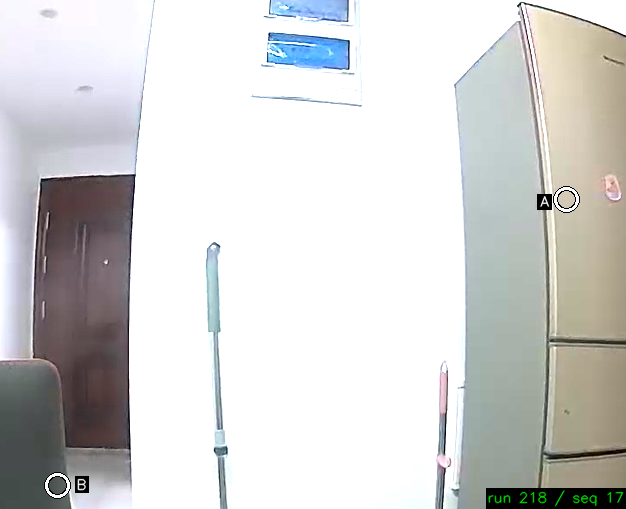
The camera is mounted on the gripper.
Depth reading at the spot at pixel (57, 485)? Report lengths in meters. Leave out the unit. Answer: 0.96
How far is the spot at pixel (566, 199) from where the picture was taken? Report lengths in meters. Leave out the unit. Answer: 1.10
